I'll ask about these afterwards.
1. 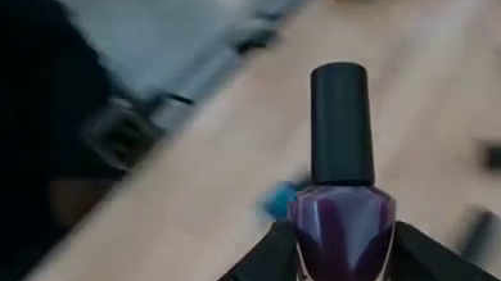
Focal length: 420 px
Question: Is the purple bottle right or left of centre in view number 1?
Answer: right

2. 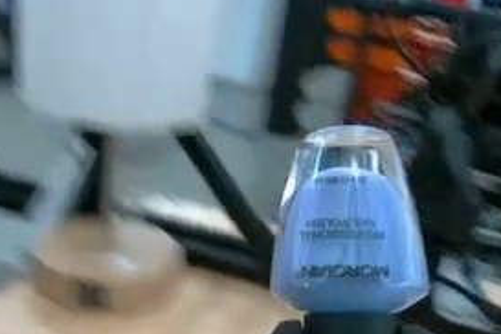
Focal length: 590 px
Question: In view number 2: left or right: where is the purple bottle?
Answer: right

